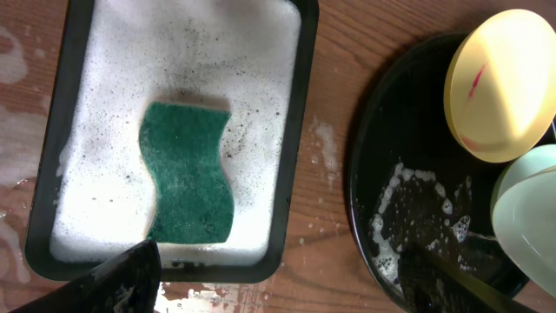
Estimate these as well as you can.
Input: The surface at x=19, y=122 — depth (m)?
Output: 0.218 m
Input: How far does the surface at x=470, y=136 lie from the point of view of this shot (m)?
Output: 0.361 m
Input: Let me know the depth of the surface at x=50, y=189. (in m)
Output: 0.212 m
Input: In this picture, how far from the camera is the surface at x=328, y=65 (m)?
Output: 0.307 m
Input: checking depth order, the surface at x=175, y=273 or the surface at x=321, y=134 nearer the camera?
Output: the surface at x=175, y=273
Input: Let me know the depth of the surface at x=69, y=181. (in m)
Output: 0.219 m
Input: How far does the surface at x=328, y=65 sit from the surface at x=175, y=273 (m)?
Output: 0.253 m
